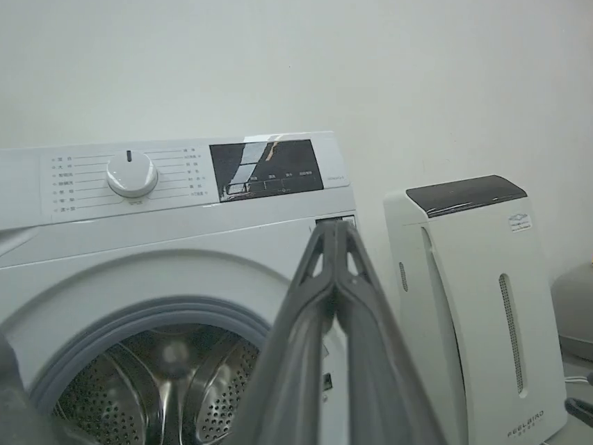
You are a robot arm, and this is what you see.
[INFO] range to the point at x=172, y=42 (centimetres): 90.6
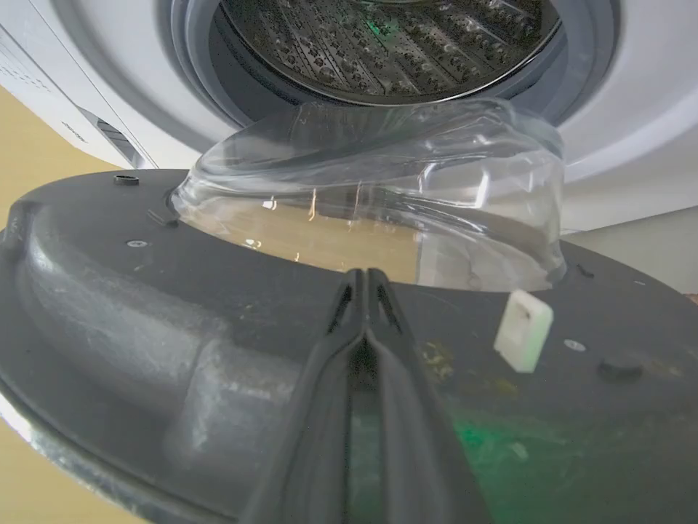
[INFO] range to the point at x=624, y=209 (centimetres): 47.2
